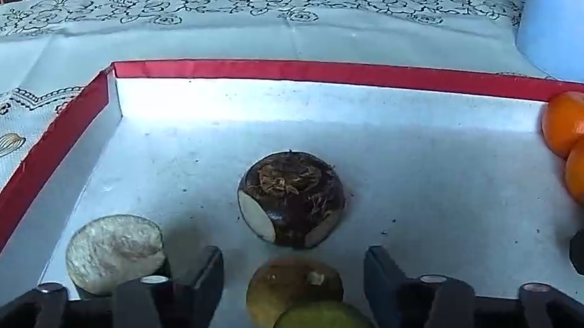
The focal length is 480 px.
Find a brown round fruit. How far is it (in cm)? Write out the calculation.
Pixel: (283, 283)
Endpoints: (246, 305), (332, 268)
Size in pixels = √((332 − 246)² + (305 − 268)²) = 94 px
Physical size ≈ 3.0 cm
Distance from the camera = focal length × physical size / size in pixels = 480 × 3.0 / 94 = 15.3 cm
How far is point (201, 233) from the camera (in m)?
0.193
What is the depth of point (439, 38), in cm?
39.2
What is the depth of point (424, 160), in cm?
23.7
